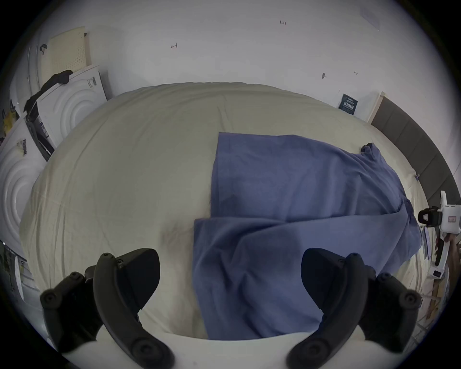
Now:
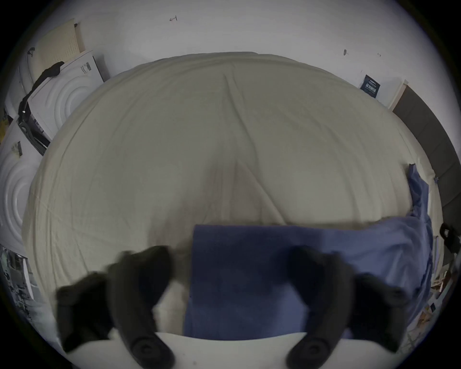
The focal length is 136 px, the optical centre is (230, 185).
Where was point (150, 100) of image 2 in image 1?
[163, 126]
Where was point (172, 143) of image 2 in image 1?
[186, 159]
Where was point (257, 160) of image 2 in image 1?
[241, 170]
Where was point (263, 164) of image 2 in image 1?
[244, 172]
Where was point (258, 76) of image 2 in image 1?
[244, 110]
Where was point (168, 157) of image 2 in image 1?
[184, 168]
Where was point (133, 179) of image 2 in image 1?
[159, 181]
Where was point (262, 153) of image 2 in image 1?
[244, 166]
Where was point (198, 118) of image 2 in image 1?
[202, 144]
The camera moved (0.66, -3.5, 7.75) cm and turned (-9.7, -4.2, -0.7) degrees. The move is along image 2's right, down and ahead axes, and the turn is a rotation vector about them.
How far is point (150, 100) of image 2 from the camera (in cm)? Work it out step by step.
Same point in image 1: (163, 126)
Lens distortion: too large to triangulate
Depth ≈ 19.9 cm
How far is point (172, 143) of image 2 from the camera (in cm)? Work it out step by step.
Same point in image 1: (186, 159)
Lens distortion: too large to triangulate
Depth ≈ 14.3 cm
